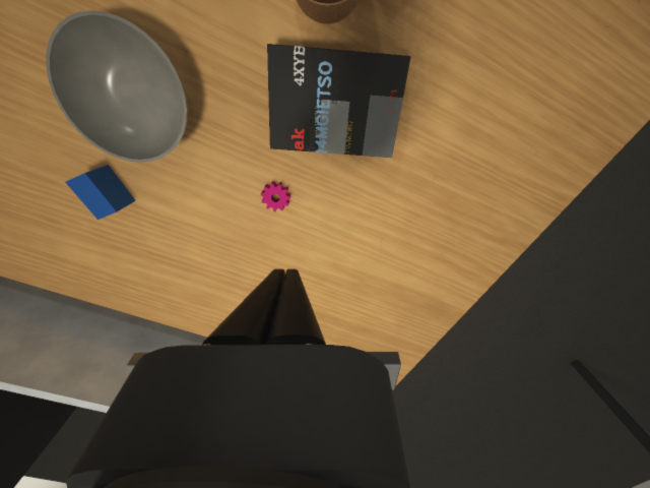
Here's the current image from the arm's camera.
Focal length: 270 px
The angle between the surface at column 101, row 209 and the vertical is 90 degrees.
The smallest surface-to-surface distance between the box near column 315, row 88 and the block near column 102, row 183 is 208mm.
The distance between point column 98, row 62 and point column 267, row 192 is 212mm.
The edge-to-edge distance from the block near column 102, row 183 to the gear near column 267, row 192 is 171mm.
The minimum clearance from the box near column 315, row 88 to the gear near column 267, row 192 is 47mm.
